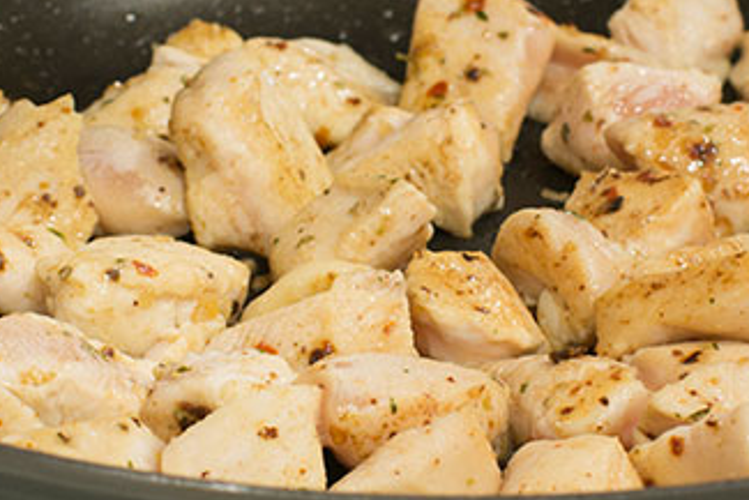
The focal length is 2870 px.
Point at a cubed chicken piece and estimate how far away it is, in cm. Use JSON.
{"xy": [146, 293], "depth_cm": 52.1}
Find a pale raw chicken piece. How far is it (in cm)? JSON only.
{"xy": [38, 376], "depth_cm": 49.2}
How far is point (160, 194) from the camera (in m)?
0.559
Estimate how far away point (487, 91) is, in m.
0.582
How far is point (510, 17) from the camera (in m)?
0.592
